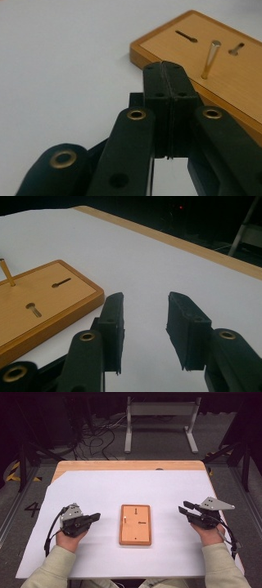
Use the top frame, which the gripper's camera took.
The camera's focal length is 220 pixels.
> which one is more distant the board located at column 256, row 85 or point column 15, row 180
The board located at column 256, row 85.
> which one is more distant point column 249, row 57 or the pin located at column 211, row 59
Point column 249, row 57.
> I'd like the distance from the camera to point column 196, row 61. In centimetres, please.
About 22.1cm.
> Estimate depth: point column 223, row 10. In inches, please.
About 13.0in.
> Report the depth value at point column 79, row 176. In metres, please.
About 0.057m.
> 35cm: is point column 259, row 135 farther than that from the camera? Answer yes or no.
No.
